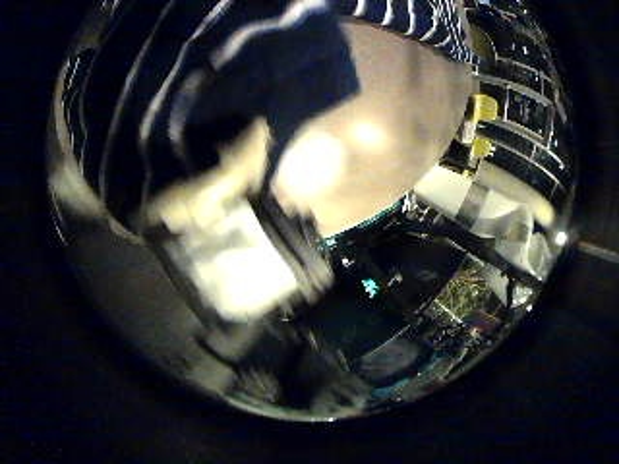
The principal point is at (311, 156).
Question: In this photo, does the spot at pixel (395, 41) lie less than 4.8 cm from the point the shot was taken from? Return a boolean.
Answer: False

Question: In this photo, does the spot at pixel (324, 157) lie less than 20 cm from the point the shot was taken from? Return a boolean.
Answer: True

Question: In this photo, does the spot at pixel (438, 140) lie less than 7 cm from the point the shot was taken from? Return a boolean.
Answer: False

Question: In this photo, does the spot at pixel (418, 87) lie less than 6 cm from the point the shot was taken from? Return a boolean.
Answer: False

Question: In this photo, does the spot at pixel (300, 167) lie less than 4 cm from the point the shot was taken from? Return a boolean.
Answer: False

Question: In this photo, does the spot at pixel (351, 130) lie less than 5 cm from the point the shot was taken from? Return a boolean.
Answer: False

